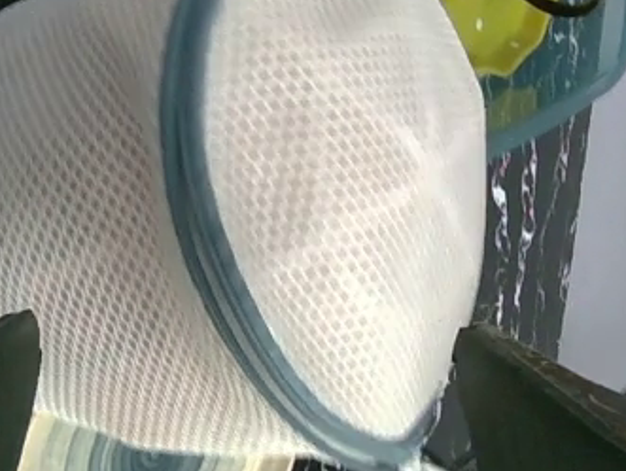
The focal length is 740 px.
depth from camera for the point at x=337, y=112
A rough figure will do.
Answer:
19 centimetres
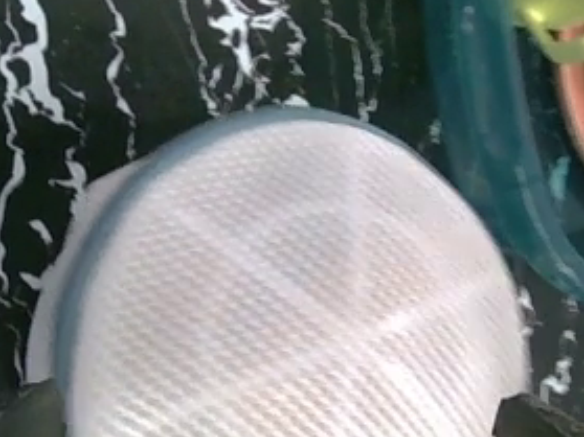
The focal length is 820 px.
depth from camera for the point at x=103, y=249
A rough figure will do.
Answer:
23 centimetres
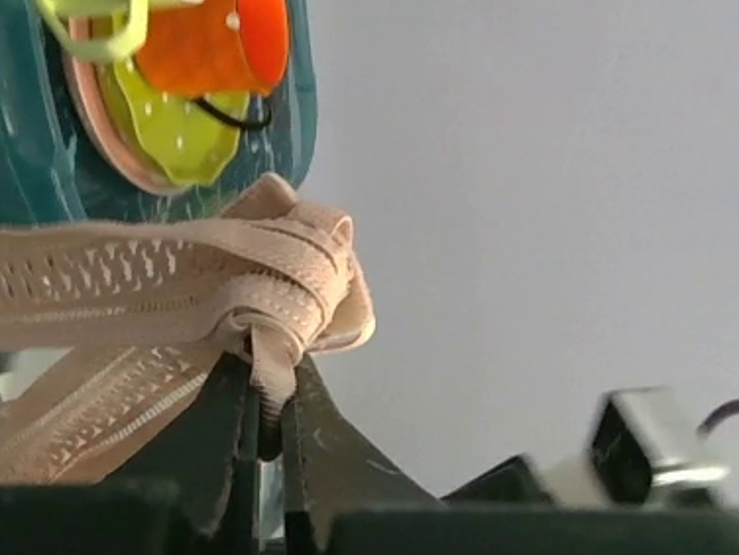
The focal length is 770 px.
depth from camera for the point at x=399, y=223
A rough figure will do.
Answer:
87 centimetres
